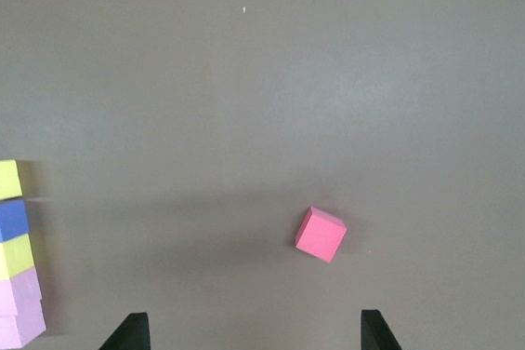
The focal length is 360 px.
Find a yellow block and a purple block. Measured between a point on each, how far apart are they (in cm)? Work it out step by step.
Yellow block: at (3, 260), depth ≈ 58.0 cm
Purple block: at (3, 296), depth ≈ 58.9 cm
Difference in the image plane ≈ 6.2 cm
Depth difference = 58.9 − 58.0 = 0.9 cm
Total distance = √(difference in the image plane² + depth difference²) = √(6.2² + 0.9²) = 6.3 cm
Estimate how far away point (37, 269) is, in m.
0.65
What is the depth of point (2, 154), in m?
0.62
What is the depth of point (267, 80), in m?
0.58
